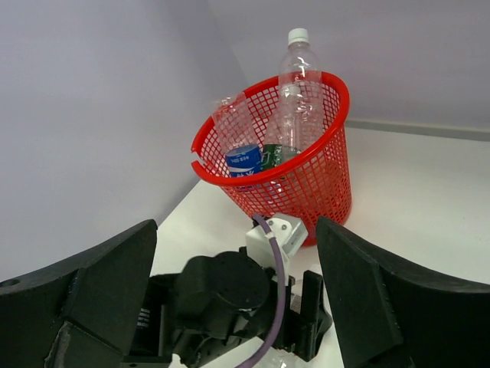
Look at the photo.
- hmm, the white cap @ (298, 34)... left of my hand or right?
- right
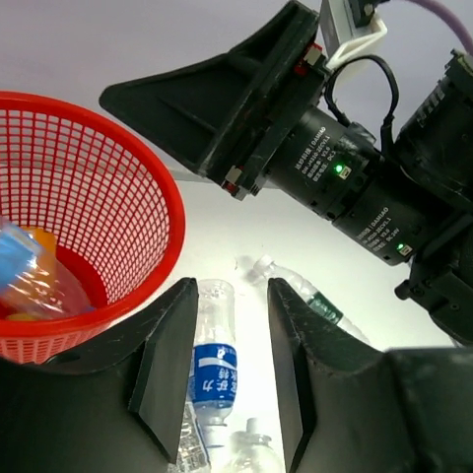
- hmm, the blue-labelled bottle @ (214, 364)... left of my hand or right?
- left
